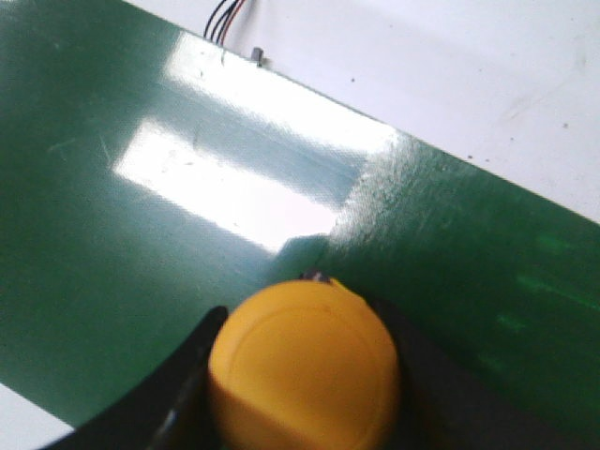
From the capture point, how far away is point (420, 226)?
15.8cm

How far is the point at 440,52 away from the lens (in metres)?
0.232

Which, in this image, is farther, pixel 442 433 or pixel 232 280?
pixel 232 280

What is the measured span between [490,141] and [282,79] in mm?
115

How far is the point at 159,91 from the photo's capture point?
0.565 feet

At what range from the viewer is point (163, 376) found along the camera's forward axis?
3.23 inches

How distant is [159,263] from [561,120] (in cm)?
19.6

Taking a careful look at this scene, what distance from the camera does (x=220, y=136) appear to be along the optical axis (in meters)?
0.168

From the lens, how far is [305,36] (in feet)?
0.782

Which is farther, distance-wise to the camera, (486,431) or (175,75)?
(175,75)

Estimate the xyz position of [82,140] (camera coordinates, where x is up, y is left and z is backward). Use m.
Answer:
(0.028, 0.083, -0.173)

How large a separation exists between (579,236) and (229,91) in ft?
0.430

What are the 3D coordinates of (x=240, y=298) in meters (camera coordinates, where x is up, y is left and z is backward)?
(-0.030, 0.022, -0.162)

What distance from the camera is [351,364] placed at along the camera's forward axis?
0.085 meters

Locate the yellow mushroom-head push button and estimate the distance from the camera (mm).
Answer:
[305,360], 85 mm

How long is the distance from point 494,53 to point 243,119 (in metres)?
0.140

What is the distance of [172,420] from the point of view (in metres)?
0.069

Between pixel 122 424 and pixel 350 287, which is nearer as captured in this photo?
pixel 122 424
